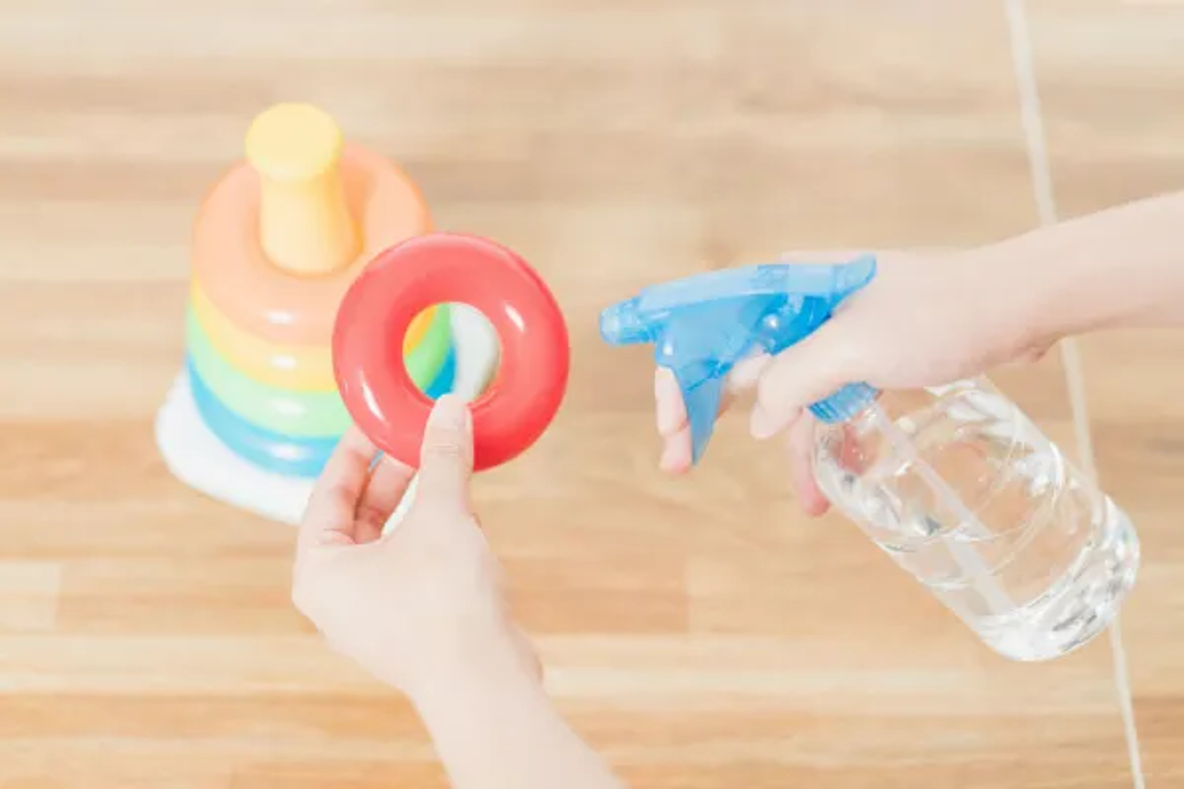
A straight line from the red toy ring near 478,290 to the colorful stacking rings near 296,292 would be 9.3 cm long.
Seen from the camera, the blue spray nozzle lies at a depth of 77.8 cm.
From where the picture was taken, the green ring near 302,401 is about 94.0 cm away.
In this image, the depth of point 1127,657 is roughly 94.5 cm.
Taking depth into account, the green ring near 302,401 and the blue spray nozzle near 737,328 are 23.7 cm apart.
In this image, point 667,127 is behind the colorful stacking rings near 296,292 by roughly 15.8 cm.
